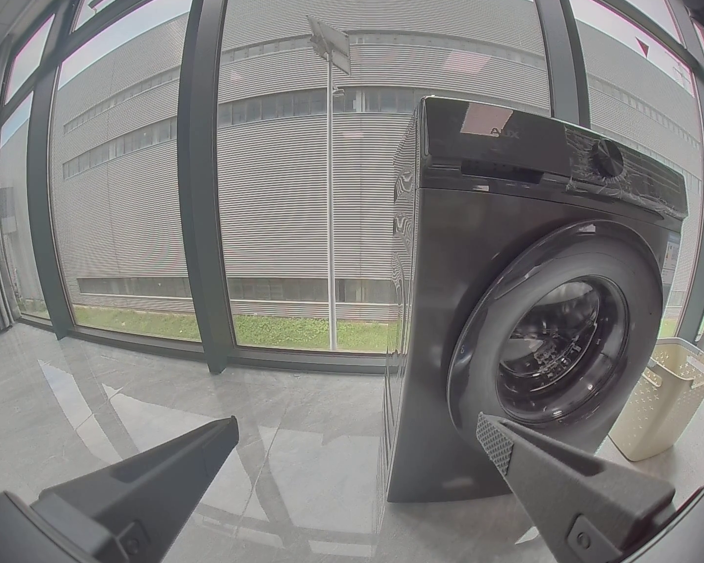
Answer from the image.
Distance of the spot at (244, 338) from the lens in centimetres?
116 centimeters.

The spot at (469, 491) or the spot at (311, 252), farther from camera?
The spot at (311, 252).

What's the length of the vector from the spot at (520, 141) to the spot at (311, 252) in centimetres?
84 centimeters.

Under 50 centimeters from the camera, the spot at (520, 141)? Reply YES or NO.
YES.

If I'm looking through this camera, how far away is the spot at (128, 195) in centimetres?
98 centimeters.

